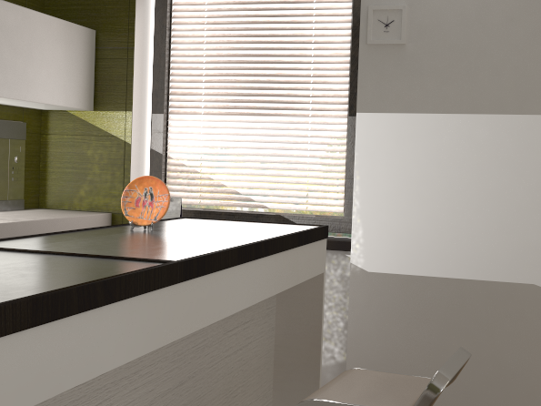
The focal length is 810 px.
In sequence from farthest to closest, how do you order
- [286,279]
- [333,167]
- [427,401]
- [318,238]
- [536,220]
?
[333,167] → [536,220] → [318,238] → [286,279] → [427,401]

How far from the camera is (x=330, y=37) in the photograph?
49.5ft

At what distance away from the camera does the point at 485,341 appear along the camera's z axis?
369 centimetres

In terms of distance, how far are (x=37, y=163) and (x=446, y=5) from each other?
7.74 ft

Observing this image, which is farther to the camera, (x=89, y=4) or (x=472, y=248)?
(x=89, y=4)

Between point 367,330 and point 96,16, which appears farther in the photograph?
point 96,16

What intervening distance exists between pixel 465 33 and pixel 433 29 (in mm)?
148

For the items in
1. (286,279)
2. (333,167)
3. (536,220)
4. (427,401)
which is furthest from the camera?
(333,167)

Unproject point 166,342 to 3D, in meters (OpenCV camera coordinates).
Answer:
(-0.25, 0.33, 1.95)

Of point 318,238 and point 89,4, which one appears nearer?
point 318,238

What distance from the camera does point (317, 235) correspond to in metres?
3.22

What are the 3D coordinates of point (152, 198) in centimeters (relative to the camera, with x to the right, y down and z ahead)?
(-42, -1, 289)

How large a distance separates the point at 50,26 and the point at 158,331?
2512 millimetres

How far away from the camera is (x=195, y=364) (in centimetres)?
264

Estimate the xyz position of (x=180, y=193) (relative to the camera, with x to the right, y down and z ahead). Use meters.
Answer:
(-0.50, -0.05, 4.50)

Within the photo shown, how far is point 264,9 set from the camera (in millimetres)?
4284

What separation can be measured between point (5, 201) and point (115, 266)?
8.40ft

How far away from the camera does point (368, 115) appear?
12.5 feet

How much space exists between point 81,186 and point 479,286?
7.18 feet

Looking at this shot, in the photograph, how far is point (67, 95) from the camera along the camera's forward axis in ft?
13.6

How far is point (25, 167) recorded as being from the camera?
4405 millimetres

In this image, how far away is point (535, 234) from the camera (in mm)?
3601

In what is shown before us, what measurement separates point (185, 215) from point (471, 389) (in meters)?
1.76
